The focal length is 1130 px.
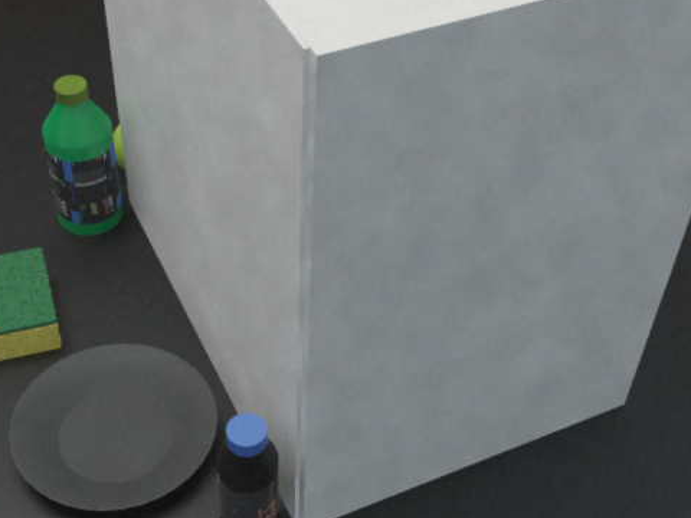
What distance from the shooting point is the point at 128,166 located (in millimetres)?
1118

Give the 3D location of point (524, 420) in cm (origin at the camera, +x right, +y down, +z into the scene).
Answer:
(15.0, 13.5, 94.9)

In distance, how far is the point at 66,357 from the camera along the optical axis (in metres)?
0.994

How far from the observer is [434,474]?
3.086ft

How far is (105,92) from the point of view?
1299 mm

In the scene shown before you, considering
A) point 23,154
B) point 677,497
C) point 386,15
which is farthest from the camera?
point 23,154

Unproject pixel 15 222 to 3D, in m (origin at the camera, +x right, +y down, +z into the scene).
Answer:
(-0.335, -0.037, 1.142)

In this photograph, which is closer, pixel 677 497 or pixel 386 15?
pixel 386 15

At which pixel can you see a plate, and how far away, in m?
[113,426], 0.965 m

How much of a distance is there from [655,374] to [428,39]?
0.537 metres

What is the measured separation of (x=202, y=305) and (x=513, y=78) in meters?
0.426

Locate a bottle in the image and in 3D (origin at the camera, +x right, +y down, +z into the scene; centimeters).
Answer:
(82, 160), at (-24.8, -9.3, 106.5)

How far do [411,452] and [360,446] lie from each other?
0.058m

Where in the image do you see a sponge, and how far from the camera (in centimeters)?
(16, 304), 101.1 centimeters

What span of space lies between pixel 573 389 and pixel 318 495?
0.235 meters

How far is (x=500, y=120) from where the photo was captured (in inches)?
26.78

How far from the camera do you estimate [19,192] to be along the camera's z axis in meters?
1.174

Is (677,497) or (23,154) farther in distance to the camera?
(23,154)

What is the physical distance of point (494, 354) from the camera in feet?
2.812

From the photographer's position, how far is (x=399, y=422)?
0.861m
